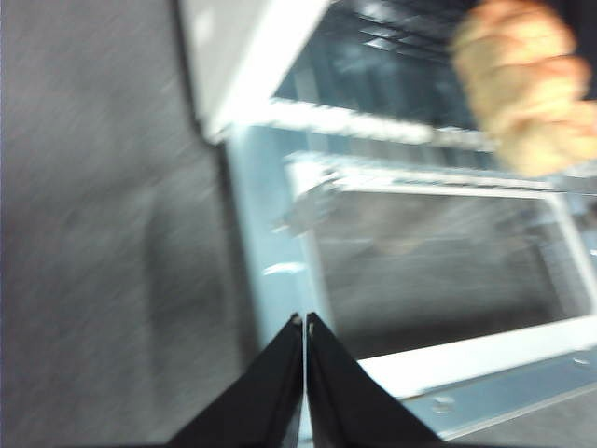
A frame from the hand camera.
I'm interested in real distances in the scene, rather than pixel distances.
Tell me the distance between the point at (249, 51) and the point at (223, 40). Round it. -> 1 in.
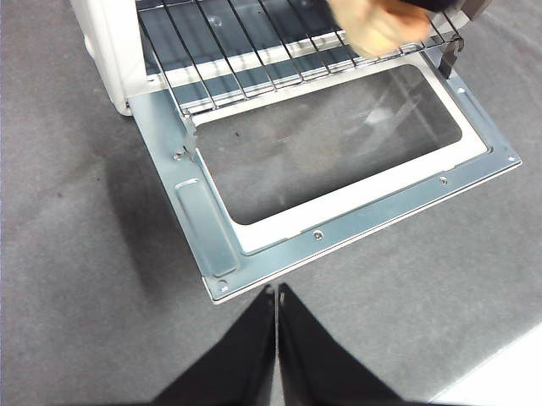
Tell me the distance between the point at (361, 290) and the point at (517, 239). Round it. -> 7 in.
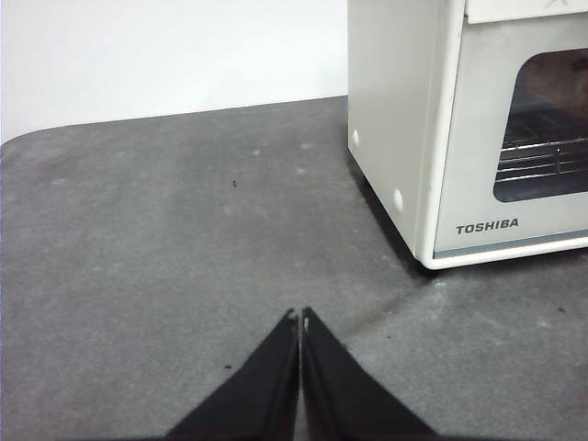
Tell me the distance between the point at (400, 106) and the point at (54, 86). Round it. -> 23 in.
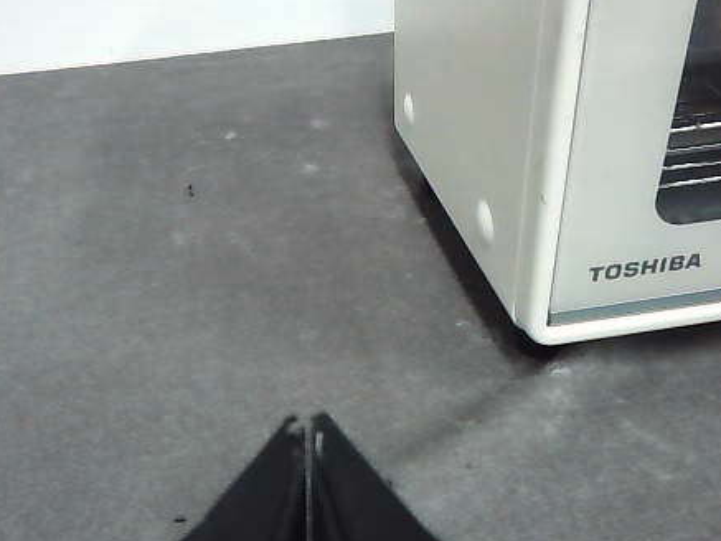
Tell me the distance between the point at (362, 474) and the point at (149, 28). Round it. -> 25 in.
